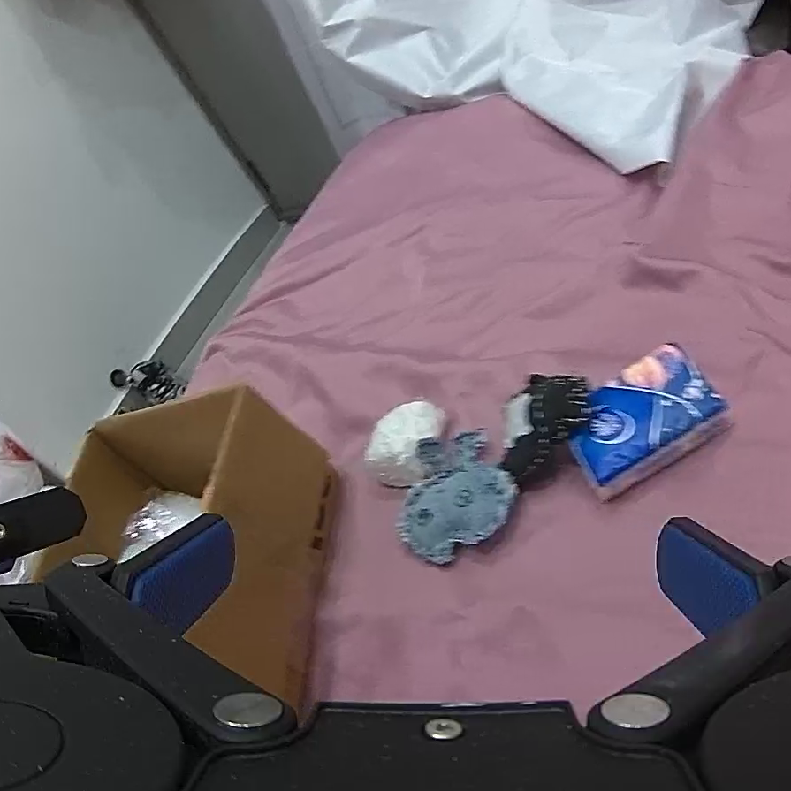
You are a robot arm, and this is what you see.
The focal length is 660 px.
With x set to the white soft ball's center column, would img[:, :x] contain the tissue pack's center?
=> no
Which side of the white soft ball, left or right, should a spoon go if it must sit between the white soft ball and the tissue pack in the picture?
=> right
